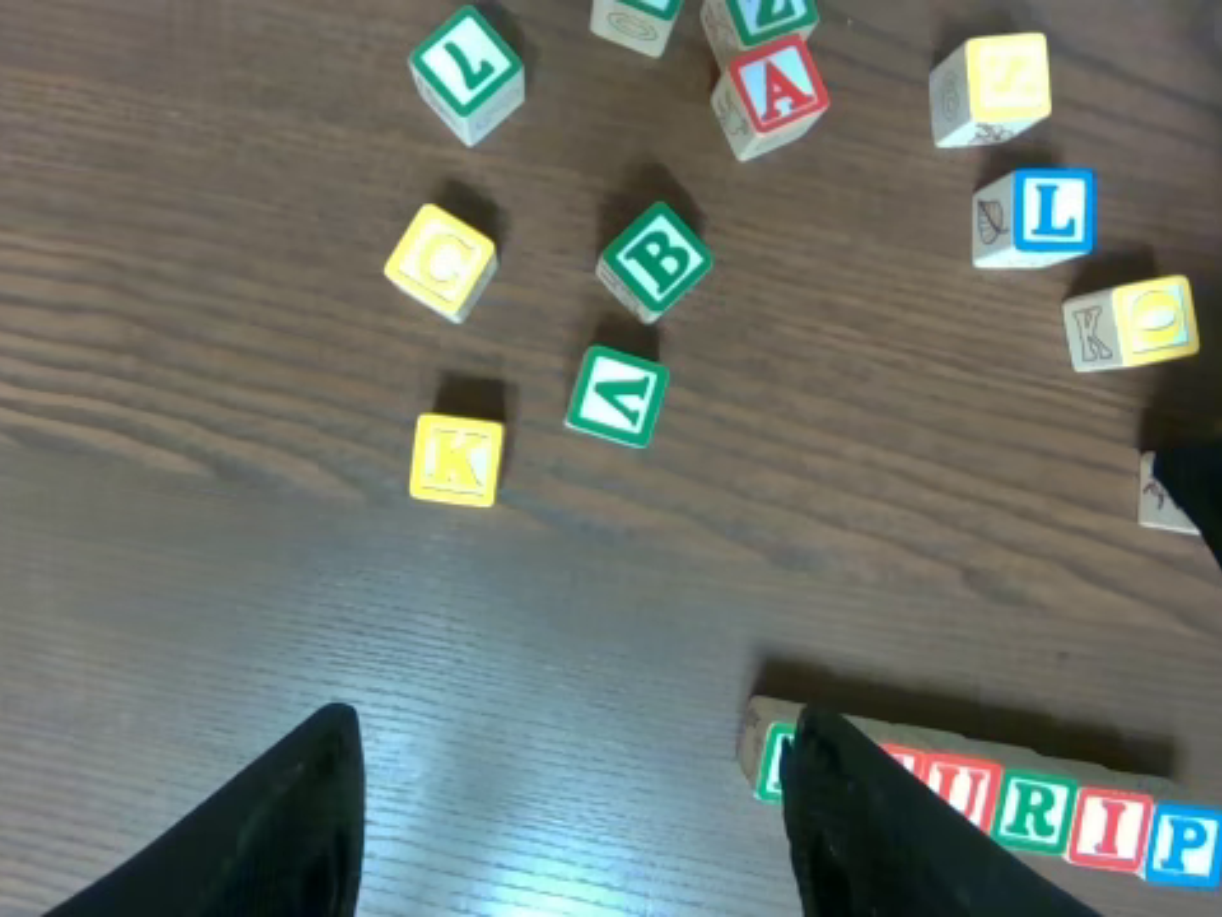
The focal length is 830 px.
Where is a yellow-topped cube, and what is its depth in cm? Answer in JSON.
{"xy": [441, 266], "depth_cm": 29.1}
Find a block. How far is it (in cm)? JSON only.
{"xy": [989, 80], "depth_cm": 29.6}
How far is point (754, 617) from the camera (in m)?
0.330
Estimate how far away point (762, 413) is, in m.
0.328
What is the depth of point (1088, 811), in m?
0.307
